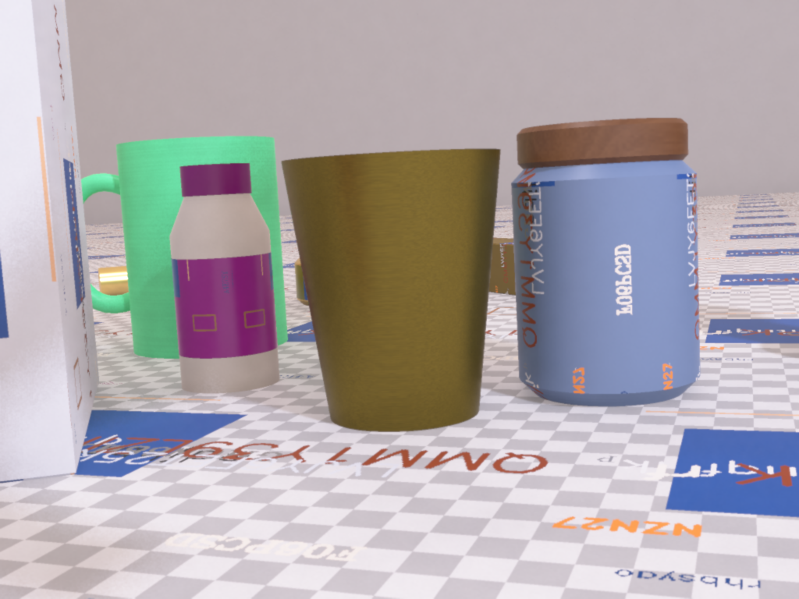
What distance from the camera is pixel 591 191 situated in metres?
0.34

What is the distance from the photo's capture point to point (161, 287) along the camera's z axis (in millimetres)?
504

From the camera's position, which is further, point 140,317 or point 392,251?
point 140,317

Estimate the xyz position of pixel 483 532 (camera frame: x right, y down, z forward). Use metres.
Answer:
(0.020, 0.055, 0.231)

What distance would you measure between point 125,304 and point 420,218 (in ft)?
0.90

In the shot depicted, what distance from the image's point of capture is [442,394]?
330 mm

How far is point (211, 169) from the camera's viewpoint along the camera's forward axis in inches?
16.02

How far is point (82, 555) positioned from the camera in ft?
0.75

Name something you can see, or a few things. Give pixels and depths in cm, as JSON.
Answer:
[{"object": "cup", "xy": [397, 281], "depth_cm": 31.7}, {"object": "bottle", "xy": [223, 283], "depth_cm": 40.6}]

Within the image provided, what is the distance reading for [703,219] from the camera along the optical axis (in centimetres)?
165.9

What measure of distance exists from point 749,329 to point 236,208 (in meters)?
0.27

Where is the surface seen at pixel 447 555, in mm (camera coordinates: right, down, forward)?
(11, 57, 218)

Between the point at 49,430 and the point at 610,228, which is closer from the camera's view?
the point at 49,430

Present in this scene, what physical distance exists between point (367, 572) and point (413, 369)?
121 millimetres

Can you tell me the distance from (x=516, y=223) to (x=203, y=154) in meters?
0.20

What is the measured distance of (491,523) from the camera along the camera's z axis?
236 millimetres

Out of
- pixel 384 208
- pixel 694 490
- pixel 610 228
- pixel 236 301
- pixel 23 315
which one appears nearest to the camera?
pixel 694 490

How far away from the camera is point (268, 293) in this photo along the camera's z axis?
420 mm
